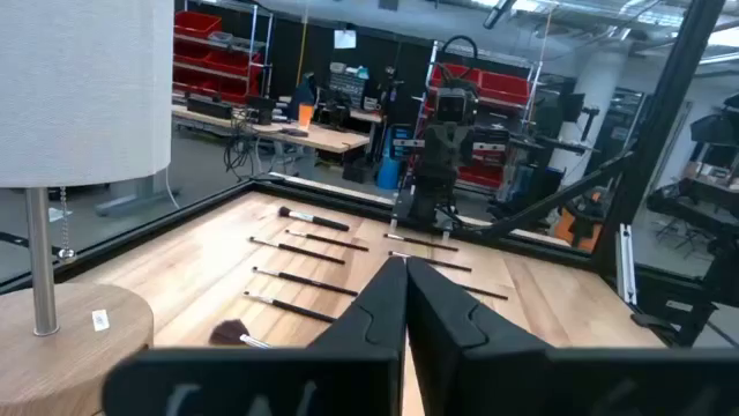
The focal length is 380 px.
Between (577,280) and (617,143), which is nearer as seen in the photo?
(577,280)

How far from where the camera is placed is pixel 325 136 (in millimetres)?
2179

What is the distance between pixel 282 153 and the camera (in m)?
2.837

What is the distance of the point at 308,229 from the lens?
2.119 feet

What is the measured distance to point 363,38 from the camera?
4.394m

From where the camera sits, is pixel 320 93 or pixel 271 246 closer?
pixel 271 246

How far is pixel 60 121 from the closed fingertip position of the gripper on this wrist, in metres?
0.208

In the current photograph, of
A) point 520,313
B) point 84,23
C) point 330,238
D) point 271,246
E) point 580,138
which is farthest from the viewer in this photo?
point 580,138

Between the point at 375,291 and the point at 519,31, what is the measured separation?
5.025 meters

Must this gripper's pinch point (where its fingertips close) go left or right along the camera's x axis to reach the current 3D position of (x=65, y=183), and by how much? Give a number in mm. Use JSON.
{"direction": "left", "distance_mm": 175}

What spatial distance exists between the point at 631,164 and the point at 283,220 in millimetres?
625

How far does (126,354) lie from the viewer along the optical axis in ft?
0.888

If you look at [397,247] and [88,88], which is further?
[397,247]

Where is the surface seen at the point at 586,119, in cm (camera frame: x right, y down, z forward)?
(222.2, -95.5, 386.3)

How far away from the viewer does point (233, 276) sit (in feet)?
1.504

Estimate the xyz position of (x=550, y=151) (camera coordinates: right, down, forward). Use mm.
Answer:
(1735, -580, 3636)

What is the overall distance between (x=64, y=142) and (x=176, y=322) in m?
0.215

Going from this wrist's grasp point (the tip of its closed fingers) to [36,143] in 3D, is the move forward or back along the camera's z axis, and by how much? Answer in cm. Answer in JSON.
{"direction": "forward", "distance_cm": 8.1}

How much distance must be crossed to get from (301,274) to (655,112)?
25.25 inches

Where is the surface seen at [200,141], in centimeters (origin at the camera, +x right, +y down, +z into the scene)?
(-193.9, -78.6, 419.5)

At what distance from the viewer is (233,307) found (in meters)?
0.399

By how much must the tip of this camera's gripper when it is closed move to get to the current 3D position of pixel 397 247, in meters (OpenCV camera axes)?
(0.033, 0.043, 0.534)

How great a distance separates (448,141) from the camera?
1.906 ft

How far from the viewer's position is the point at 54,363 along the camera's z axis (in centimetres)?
24.9

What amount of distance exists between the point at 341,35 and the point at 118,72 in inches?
184.45

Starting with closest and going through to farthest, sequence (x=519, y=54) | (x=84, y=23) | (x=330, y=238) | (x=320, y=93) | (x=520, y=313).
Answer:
(x=84, y=23)
(x=520, y=313)
(x=330, y=238)
(x=320, y=93)
(x=519, y=54)

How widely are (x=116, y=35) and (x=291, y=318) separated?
29.5cm
